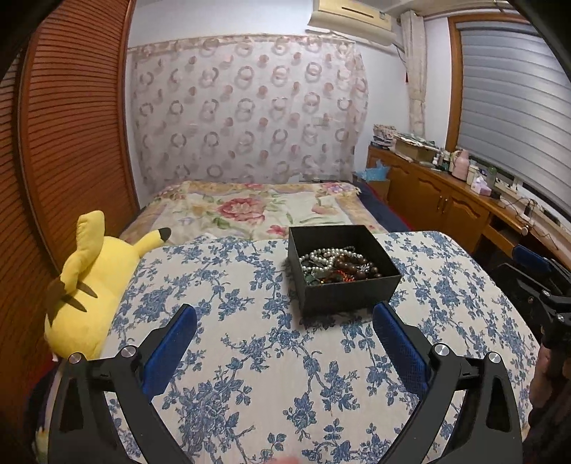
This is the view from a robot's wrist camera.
the depth at the surface at (245, 127)? Reply in plain English. The camera sees the surface at (245, 127) at a depth of 181 cm.
Distance of the surface at (258, 382) from the lens? Reply in plain English. The range from the camera to the surface at (258, 382) is 19 cm.
Camera-to-surface at (372, 181) range? Reply in plain English. The z-distance from the camera to the surface at (372, 181) is 181 cm.
What's the distance to the surface at (359, 336) from the camera position? Reply in plain English. In camera coordinates, the surface at (359, 336) has a depth of 24 cm.
